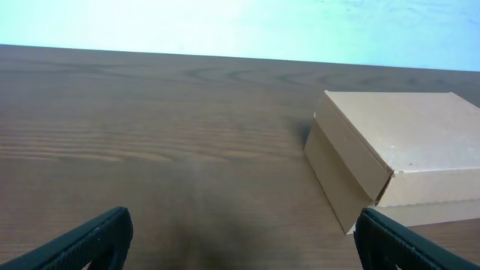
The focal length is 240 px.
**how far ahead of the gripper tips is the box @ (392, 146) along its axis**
~122 mm

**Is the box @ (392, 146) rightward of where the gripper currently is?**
yes

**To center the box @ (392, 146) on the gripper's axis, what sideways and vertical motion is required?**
right by 137 mm, then down by 33 mm

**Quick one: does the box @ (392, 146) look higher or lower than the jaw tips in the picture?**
higher

